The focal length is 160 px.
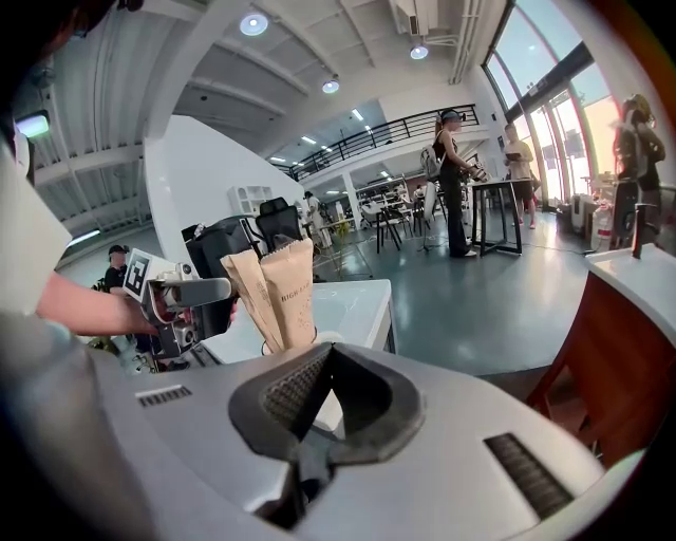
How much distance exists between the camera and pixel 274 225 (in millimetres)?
1767

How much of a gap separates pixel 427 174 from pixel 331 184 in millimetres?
5430

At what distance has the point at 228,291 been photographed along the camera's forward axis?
17.8 cm

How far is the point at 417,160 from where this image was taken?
478.2cm

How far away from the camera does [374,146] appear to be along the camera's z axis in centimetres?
475.8

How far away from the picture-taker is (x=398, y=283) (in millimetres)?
1462

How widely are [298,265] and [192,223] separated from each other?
283.9 centimetres

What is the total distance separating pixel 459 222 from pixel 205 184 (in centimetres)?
370.8

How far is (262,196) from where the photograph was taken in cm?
307.1

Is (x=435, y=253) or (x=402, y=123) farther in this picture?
(x=402, y=123)

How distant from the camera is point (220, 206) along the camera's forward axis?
235.9cm

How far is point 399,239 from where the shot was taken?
2.585 metres

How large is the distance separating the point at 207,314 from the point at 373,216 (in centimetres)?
245.2

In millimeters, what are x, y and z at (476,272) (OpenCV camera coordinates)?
(1247, 55, 1150)

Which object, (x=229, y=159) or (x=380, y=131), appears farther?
(x=380, y=131)

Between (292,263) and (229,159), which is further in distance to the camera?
(229,159)

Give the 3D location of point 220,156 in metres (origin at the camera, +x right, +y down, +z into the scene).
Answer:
(-2.231, -2.090, 2.292)

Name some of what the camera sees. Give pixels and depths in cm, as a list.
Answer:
- toothbrushes (280, 292): 12.6 cm
